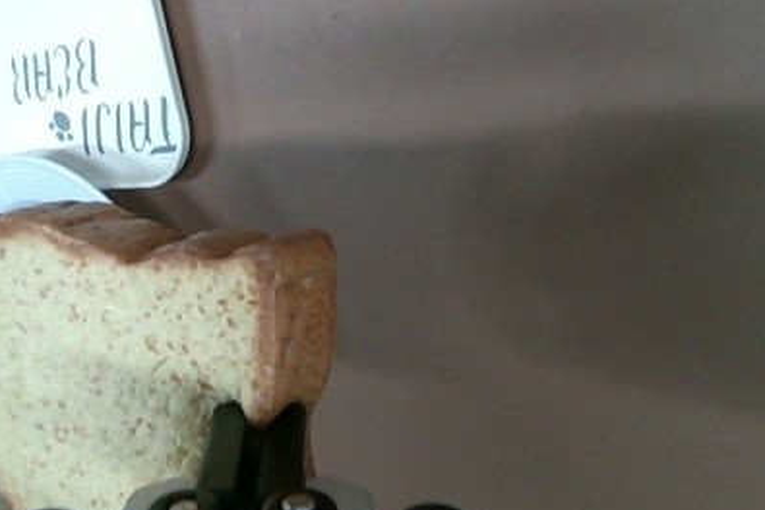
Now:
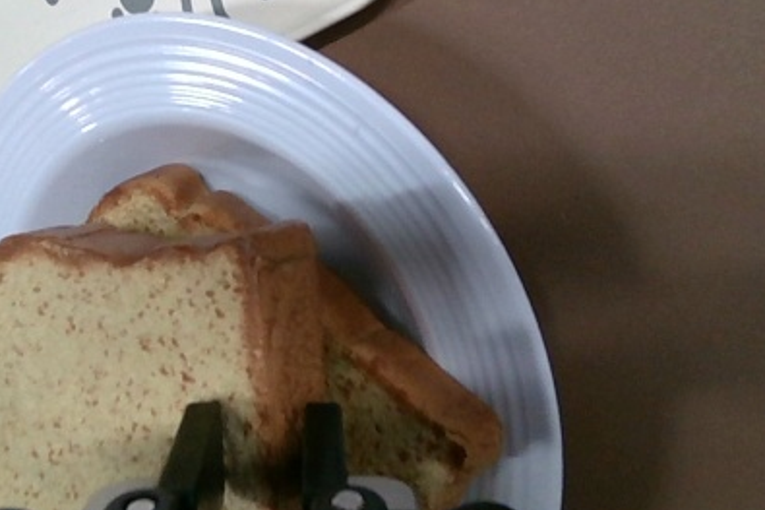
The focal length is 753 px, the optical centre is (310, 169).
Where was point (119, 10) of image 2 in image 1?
[52, 124]
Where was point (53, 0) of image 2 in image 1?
[19, 102]
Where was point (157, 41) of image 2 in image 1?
[59, 176]
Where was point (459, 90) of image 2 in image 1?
[200, 228]
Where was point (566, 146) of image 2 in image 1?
hidden
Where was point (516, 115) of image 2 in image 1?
hidden
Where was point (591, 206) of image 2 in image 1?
hidden
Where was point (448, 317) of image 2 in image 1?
hidden
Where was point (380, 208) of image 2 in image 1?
hidden
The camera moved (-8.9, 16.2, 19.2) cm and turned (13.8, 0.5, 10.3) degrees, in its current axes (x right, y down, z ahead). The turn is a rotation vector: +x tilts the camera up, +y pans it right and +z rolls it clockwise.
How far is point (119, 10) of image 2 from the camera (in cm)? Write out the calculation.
Same point in image 1: (52, 124)
Lens distortion: small
Without the rotation = (52, 124) rotated by (-13.8, -0.5, -10.3) degrees = (51, 355)
Parallax in y = 355 - 10 = 345 px
Pixels from centre = 355 - 169 = 186 px
Depth = (focal length * move down - pixels from centre * move ahead) / parallax = (753 * 16.2 - 186 * 19.2) / 345 = (12198.6 - 3571.2) / 345 = 8627.4 / 345 = 25.0 cm
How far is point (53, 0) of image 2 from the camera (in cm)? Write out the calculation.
Same point in image 1: (19, 102)
Lens distortion: small
Without the rotation = (19, 102) rotated by (-13.8, -0.5, -10.3) degrees = (16, 339)
Parallax in y = 339 - 0 = 339 px
Pixels from centre = 339 - 169 = 170 px
Depth = (focal length * move down - pixels from centre * move ahead) / parallax = (753 * 16.2 - 170 * 19.2) / 339 = (12198.6 - 3264) / 339 = 8934.6 / 339 = 26.4 cm
